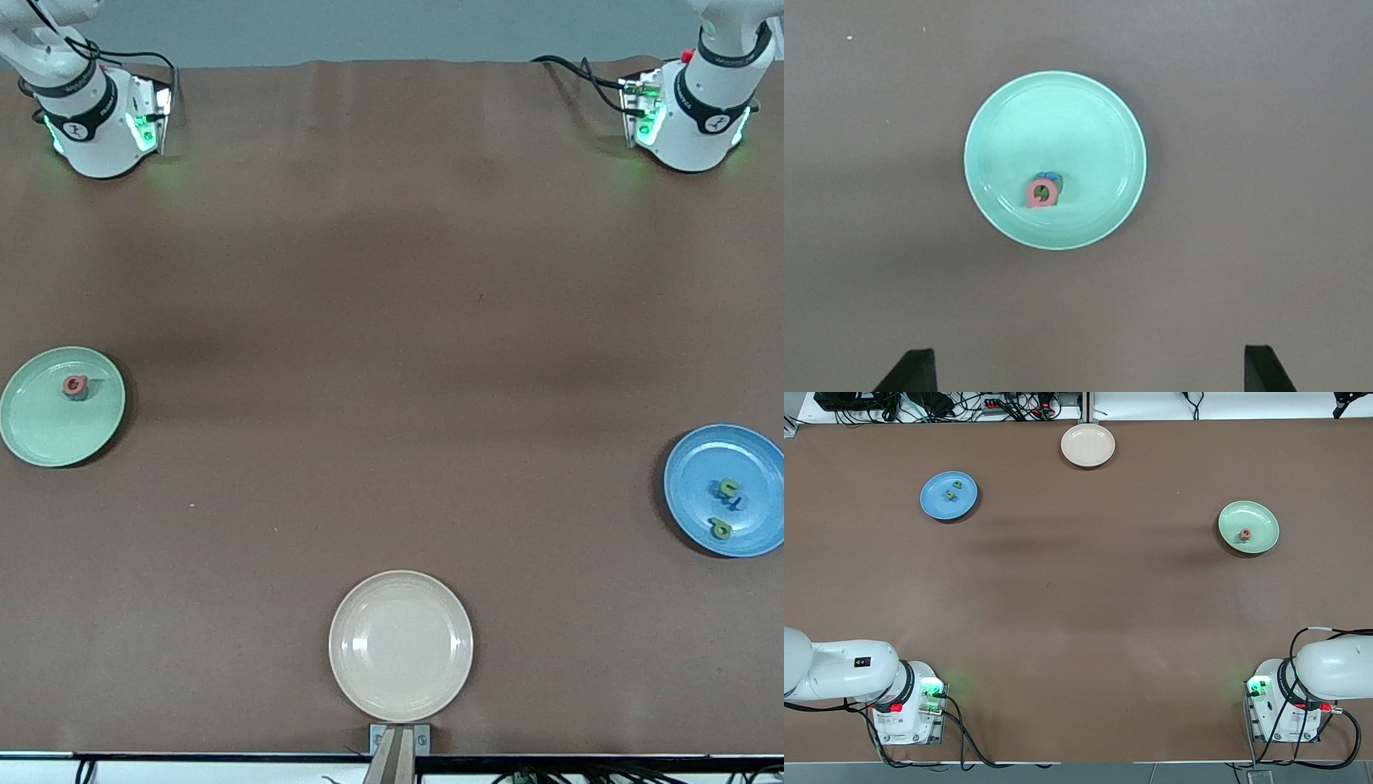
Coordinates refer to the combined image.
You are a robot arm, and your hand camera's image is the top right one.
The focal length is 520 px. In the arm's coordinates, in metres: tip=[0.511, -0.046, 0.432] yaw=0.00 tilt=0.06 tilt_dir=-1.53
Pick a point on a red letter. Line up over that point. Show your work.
Red letter: at (1044, 192)
Spot straight below the gripper: (1110, 153)
Error right in the picture ~ -0.071 m
Error up in the picture ~ -0.039 m
Picture right, in the arm's axes = (cos(yaw), sin(yaw)) = (cos(0.00), sin(0.00)) = (1.000, 0.000)
Picture up, in the arm's axes = (-sin(yaw), cos(yaw)) = (0.000, 1.000)
Move = error right * picture right + error up * picture up = -0.071 * (1.000, 0.000) + (-0.039) * (0.000, 1.000) = (-0.071, -0.039) m
New position = tip + move = (0.511, -0.046) + (-0.071, -0.039) = (0.440, -0.085) m
Distance to move = sqrt((-0.071)**2 + (-0.039)**2) = 0.081 m
Lined up before the move (within 0.02 m)? 0.081 >= 0.02, so no
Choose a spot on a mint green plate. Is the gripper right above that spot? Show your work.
Mint green plate: at (1068, 118)
Spot straight below the gripper: (1110, 153)
Error right in the picture ~ -0.046 m
Error up in the picture ~ 0.040 m
Picture right, in the arm's axes = (cos(yaw), sin(yaw)) = (cos(0.00), sin(0.00)) = (1.000, 0.000)
Picture up, in the arm's axes = (-sin(yaw), cos(yaw)) = (0.000, 1.000)
Move = error right * picture right + error up * picture up = -0.046 * (1.000, 0.000) + 0.040 * (0.000, 1.000) = (-0.046, 0.040) m
New position = tip + move = (0.511, -0.046) + (-0.046, 0.040) = (0.465, -0.006) m
Distance to move = sqrt((-0.046)**2 + 0.040**2) = 0.061 m
Lined up (within 0.02 m)? 0.061 >= 0.02, so no
